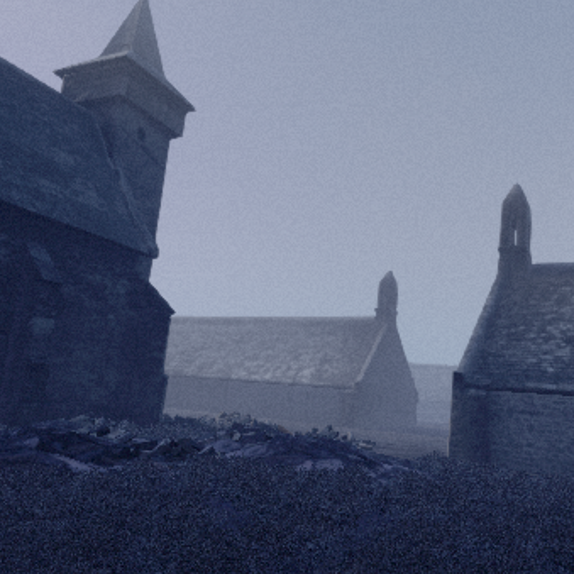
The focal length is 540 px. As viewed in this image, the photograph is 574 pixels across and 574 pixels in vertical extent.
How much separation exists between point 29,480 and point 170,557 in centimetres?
390

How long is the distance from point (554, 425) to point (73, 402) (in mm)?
16595

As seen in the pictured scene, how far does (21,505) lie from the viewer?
650 cm

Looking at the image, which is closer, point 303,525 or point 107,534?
point 107,534

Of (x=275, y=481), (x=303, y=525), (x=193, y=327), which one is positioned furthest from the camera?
(x=193, y=327)

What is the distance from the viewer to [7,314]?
1764 centimetres

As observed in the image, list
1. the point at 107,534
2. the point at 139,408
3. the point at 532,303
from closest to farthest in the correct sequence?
the point at 107,534 < the point at 139,408 < the point at 532,303

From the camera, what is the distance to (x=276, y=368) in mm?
43924

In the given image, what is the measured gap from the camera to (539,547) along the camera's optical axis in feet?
21.5

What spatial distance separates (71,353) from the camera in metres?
19.5

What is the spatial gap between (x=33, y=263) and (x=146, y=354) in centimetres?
537

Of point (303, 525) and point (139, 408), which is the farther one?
point (139, 408)

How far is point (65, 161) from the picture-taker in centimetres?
2148

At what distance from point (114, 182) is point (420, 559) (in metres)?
21.2

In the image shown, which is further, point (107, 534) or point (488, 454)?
point (488, 454)

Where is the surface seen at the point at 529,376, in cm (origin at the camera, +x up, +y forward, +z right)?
(-327, 1852, 877)

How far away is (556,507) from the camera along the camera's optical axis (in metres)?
8.90

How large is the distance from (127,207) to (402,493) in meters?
17.6

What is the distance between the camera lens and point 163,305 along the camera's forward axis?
70.8 feet

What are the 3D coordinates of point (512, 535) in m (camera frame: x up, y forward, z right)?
(-3.17, 6.42, 2.87)

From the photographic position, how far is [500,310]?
22559mm

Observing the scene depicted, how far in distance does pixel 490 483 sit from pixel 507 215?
17.6 meters

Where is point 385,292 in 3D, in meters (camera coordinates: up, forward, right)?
(-0.56, 45.44, 8.53)
